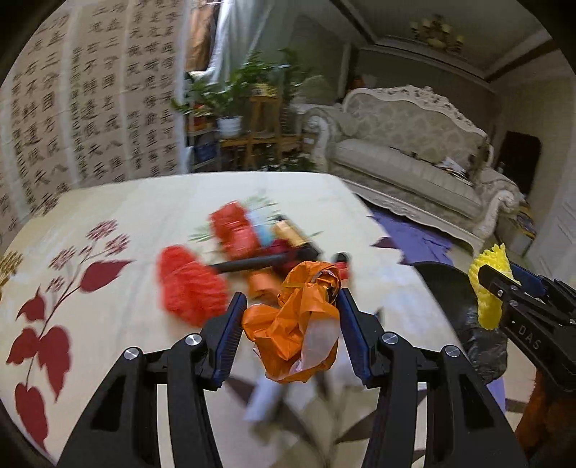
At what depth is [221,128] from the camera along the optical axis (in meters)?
1.199

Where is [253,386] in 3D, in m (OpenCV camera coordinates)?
(-0.029, 0.109, 0.141)

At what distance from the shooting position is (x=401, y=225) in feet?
5.044

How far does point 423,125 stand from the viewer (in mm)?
1626

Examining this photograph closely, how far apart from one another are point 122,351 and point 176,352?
143 millimetres

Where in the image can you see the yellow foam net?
(489, 309)

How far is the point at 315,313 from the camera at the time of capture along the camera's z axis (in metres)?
0.088

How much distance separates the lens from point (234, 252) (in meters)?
0.223

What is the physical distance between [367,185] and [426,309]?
1563mm

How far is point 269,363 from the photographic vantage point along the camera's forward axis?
0.092 meters

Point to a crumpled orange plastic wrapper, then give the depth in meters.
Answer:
(294, 323), 0.096 meters

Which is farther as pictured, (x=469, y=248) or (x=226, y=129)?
(x=469, y=248)

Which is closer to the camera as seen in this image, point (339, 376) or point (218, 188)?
point (339, 376)

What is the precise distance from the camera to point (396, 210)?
156.9cm

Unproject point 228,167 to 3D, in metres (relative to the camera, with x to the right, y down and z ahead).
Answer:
(-0.504, -0.596, 1.647)

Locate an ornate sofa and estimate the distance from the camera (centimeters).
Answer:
[406, 144], 175.0 centimeters

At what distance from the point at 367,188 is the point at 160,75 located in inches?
62.68

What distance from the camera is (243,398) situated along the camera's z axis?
131mm

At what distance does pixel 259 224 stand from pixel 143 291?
0.165 meters

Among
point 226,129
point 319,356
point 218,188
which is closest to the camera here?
point 319,356

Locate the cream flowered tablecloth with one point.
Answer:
[90,223]

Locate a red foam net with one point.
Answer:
(191, 288)
